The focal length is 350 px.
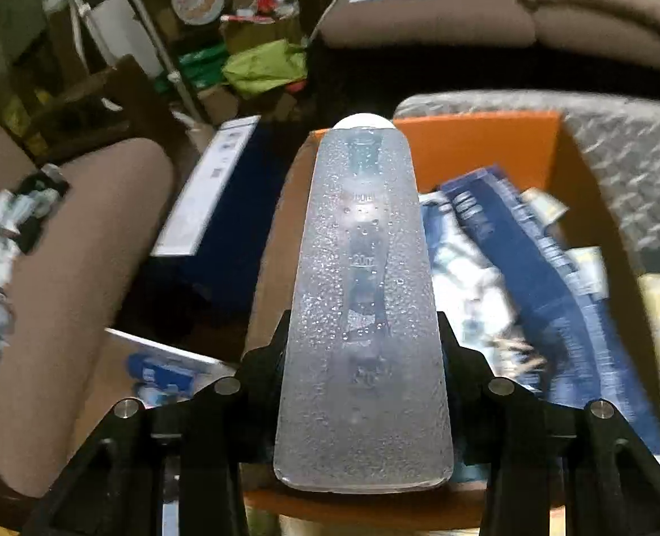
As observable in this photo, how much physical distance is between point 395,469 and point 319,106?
1191 mm

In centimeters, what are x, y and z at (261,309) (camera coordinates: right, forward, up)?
(-4.5, 22.4, -2.7)

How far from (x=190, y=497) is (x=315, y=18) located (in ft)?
3.56

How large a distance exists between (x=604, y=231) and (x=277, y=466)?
0.25 metres

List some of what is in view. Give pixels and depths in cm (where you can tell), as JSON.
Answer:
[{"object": "clear plastic bottle", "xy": [362, 296]}, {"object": "orange box", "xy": [479, 144], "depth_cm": 27.6}, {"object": "armchair", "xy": [54, 262]}]

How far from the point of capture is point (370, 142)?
0.472 ft

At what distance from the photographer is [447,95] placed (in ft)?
1.43

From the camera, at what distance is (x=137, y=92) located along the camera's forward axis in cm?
55.1

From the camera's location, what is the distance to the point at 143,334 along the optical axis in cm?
58.6

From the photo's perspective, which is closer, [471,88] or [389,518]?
[389,518]

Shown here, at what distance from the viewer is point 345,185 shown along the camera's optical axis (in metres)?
0.13

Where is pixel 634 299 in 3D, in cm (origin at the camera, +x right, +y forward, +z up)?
(18.6, 15.5, -2.6)

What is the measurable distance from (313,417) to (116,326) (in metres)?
0.57

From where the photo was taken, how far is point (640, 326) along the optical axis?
14.7 centimetres

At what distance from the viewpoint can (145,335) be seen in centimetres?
59.4

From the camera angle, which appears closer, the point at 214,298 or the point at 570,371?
the point at 570,371

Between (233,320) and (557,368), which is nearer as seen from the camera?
(557,368)

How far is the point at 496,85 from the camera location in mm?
818
